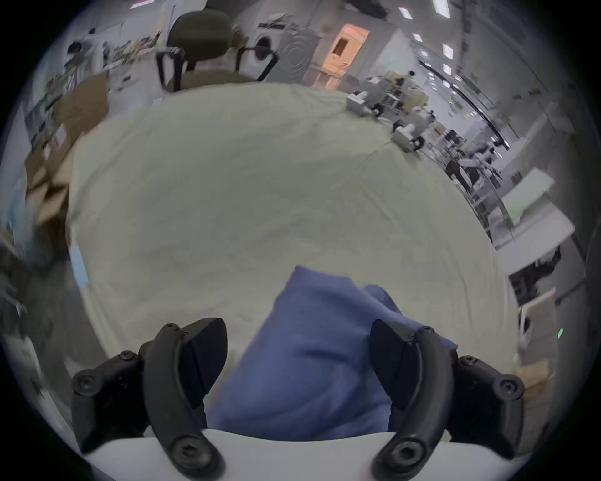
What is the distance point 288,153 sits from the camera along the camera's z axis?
0.866ft

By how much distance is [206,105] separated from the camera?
0.29 m

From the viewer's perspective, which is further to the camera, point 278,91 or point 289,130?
point 278,91

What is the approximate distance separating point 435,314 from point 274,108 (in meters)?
0.53

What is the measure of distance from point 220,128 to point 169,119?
13.0cm

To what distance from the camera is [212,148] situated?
0.22 meters

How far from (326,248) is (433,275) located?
21.0cm

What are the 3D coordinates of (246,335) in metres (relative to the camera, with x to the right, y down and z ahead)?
(-0.046, 0.080, 0.134)

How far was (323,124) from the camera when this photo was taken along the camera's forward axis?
1.212ft

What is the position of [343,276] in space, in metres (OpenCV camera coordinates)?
(0.049, 0.039, 0.193)

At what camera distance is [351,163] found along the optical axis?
1.026 ft

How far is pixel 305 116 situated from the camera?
0.36 meters

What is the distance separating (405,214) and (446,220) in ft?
0.70

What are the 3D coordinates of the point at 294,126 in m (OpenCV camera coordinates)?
(-0.012, -0.236, 0.318)

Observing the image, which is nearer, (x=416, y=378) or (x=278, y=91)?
(x=416, y=378)

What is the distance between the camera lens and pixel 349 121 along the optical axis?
44.7 cm

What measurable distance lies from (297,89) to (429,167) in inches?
23.82

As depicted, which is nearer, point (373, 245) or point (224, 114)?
point (373, 245)

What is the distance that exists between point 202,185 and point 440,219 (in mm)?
506

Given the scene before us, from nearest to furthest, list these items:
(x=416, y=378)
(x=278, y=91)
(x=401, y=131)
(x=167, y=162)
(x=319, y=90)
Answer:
(x=416, y=378)
(x=167, y=162)
(x=278, y=91)
(x=401, y=131)
(x=319, y=90)

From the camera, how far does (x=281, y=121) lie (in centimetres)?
31.6

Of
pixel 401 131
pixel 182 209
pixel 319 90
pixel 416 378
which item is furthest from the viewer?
pixel 319 90

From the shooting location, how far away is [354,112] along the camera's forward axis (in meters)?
0.53
